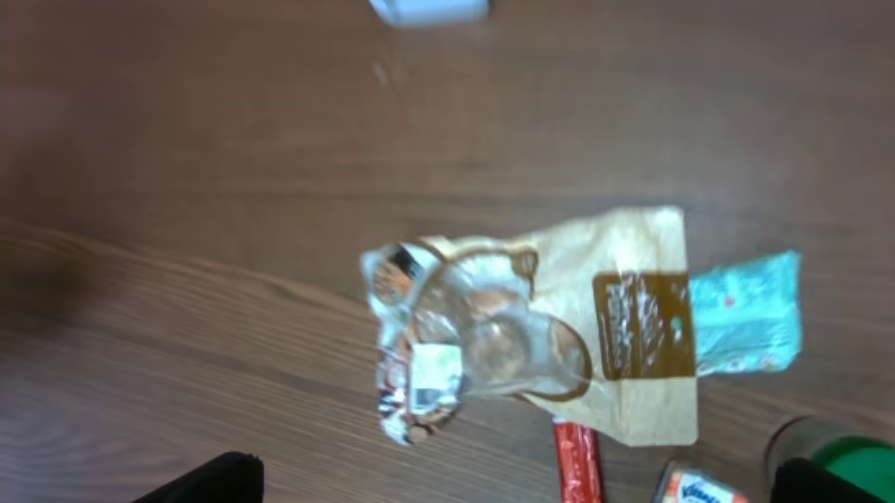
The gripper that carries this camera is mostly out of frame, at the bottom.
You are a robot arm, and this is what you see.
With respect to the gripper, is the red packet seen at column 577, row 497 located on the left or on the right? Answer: The side of the gripper that the red packet seen at column 577, row 497 is on is the right.
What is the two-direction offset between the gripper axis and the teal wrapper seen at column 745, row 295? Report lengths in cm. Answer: The sideways and vertical offset from the gripper's axis to the teal wrapper seen at column 745, row 295 is 14.3 cm to the right and 7.5 cm down.
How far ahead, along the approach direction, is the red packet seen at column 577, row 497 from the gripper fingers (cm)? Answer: Moving straight along its axis, the tool tip reaches the level of the red packet seen at column 577, row 497 after 20.3 cm.
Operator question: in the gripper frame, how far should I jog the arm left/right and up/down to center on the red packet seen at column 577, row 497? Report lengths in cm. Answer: To center the red packet seen at column 577, row 497 on the tool axis, the gripper moves 3.9 cm to the right and 21.3 cm down.
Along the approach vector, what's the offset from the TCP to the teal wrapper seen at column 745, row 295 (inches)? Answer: The remaining forward travel before the fingers are even with the teal wrapper seen at column 745, row 295 is 9.3 in.
